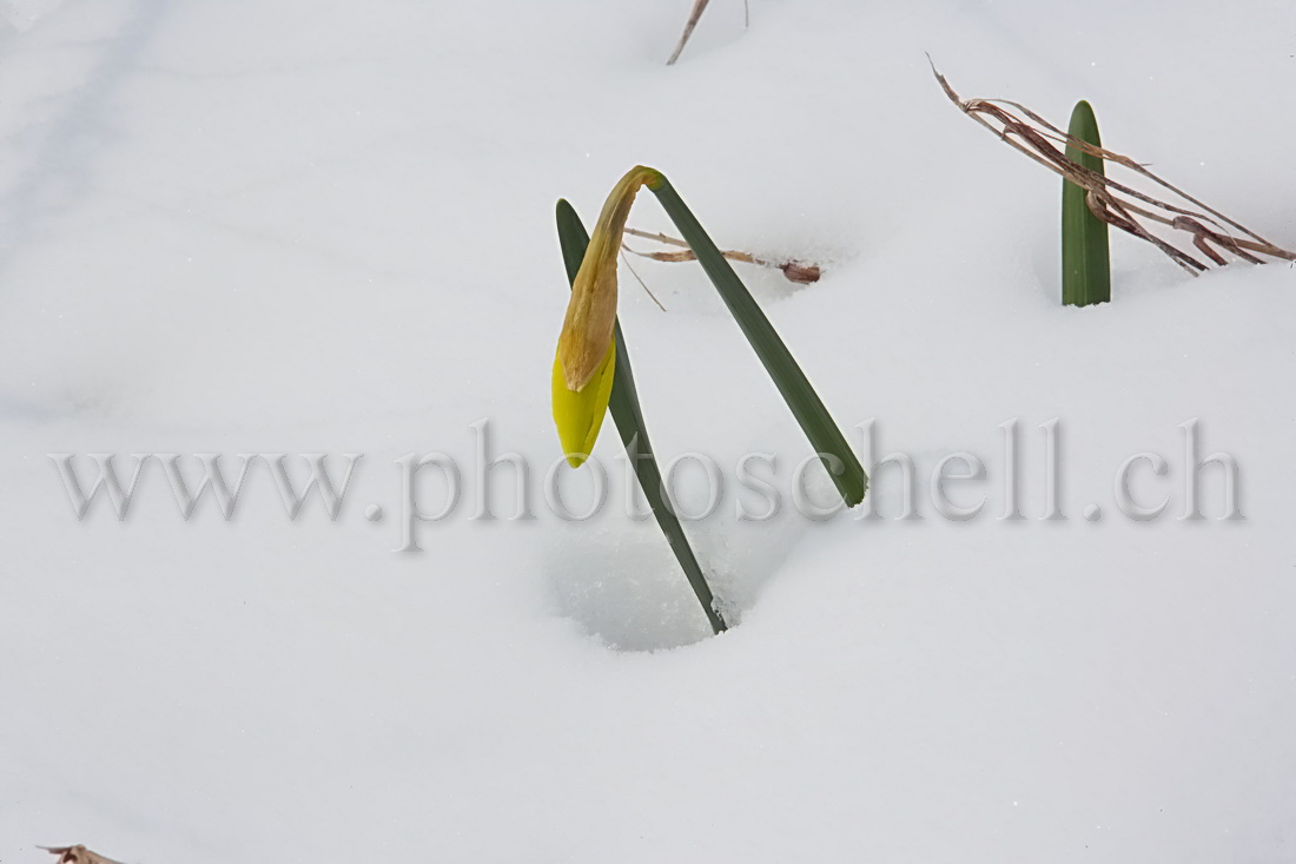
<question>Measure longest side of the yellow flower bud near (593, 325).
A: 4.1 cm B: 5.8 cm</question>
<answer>B: 5.8 cm</answer>
